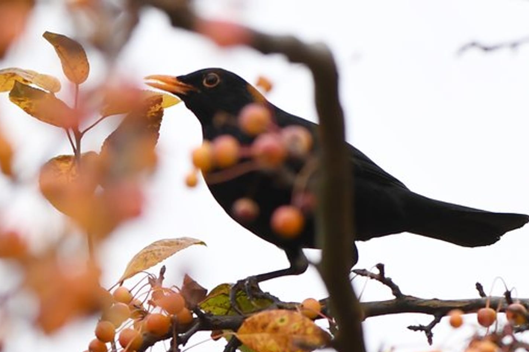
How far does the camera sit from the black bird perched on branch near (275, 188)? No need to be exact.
90 centimeters

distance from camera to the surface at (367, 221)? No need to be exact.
97 centimeters

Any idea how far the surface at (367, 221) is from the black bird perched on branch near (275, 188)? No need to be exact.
9 centimeters

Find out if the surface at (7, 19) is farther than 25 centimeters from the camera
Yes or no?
Yes

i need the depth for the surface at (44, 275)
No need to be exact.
47 centimeters

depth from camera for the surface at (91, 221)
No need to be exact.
48 centimeters

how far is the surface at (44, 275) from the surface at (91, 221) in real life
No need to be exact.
2 centimeters

